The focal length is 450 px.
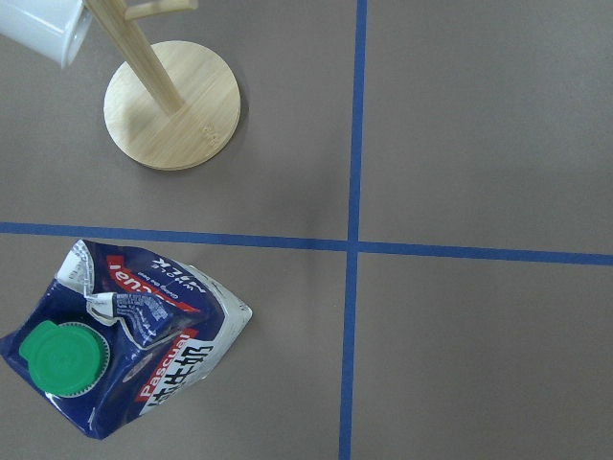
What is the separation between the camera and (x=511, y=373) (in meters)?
0.386

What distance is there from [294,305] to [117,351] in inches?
8.10

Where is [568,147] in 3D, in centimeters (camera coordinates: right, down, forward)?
(24.7, -8.1, 41.9)

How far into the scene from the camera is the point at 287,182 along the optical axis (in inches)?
16.37

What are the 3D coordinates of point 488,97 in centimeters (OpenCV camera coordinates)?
(17.5, -13.0, 42.8)

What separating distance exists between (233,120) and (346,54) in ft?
0.426

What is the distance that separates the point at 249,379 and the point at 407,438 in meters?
0.144

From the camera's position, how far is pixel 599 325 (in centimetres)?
39.2

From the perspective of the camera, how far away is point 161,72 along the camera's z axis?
359 millimetres

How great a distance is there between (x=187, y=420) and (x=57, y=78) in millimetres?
347

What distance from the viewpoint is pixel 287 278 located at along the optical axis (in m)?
0.401

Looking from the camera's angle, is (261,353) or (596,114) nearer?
(261,353)

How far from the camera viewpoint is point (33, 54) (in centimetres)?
44.0

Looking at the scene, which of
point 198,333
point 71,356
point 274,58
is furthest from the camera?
point 274,58

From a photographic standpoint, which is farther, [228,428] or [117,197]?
[117,197]

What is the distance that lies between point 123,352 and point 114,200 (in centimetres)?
24.7

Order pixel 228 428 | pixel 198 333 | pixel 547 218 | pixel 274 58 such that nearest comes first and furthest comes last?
pixel 198 333
pixel 228 428
pixel 547 218
pixel 274 58

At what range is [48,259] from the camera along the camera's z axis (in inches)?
15.96

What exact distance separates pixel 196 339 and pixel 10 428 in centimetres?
25.1

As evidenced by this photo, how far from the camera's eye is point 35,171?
42.0 cm

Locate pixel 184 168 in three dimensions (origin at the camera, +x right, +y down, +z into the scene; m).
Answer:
(-0.113, -0.060, 0.412)

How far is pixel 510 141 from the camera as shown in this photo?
0.421 meters
